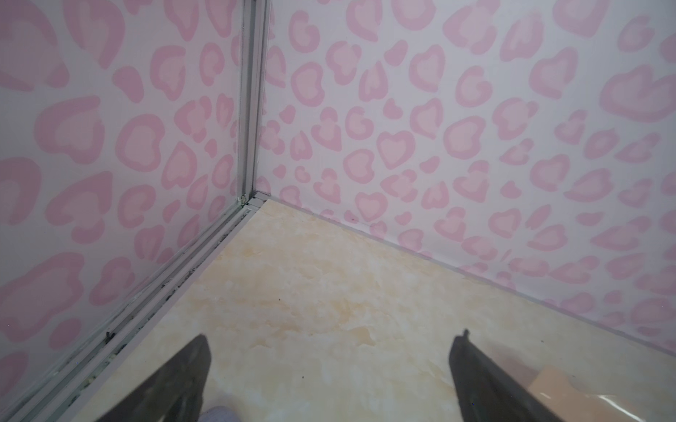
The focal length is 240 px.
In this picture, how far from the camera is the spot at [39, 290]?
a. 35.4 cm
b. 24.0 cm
b

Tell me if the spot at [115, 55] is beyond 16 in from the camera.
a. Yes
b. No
b

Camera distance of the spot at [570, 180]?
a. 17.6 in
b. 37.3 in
a

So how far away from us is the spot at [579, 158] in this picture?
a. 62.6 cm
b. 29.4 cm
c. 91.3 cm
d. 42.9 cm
d

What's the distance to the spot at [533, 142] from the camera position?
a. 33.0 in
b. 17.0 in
b

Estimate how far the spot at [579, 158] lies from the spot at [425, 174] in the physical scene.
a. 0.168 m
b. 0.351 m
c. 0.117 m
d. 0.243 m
d

